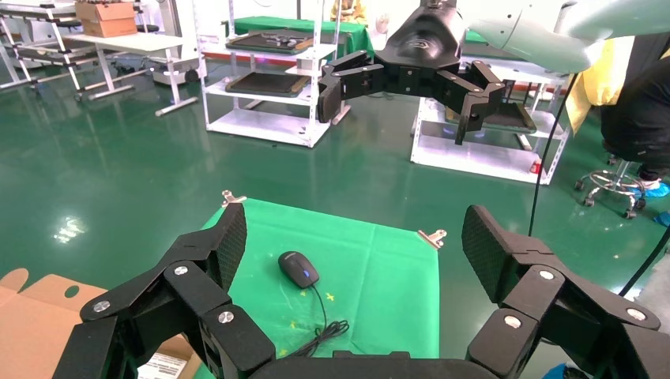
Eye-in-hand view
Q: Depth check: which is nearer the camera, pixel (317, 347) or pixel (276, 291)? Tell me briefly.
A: Going with pixel (317, 347).
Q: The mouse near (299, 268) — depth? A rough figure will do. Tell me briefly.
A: Looks like 71 cm.
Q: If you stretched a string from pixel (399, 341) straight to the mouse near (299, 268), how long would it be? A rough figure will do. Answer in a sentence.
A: I'd say 24 cm.
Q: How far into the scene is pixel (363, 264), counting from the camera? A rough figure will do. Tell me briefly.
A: Around 76 cm.
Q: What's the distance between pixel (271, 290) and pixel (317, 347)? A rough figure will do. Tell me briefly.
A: About 16 cm.
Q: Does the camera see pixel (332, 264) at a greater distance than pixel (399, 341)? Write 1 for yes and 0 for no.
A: 1
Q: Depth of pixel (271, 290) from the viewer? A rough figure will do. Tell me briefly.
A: 70 cm or so.
